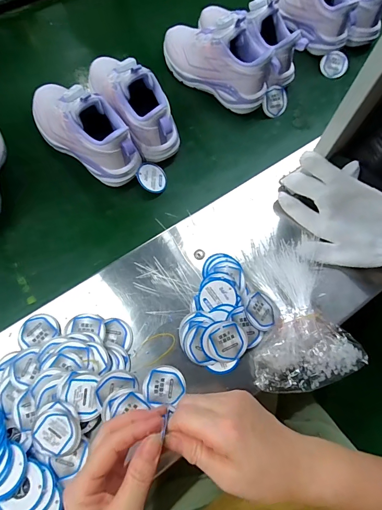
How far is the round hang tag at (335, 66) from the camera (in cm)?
60.8
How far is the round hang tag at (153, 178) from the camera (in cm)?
49.7
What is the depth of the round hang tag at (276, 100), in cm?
55.9
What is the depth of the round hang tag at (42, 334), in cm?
39.2
